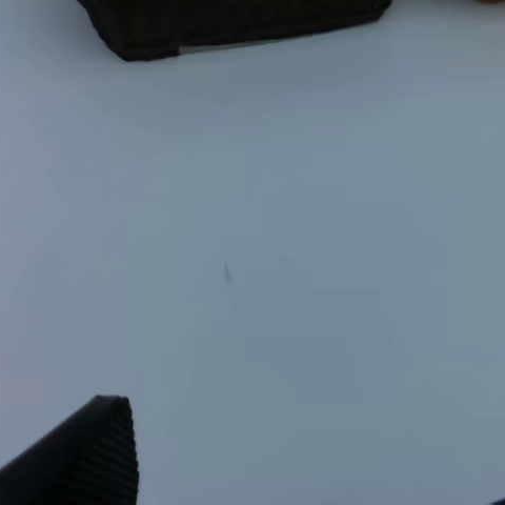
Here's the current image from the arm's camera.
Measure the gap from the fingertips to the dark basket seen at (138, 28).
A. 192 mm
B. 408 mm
B

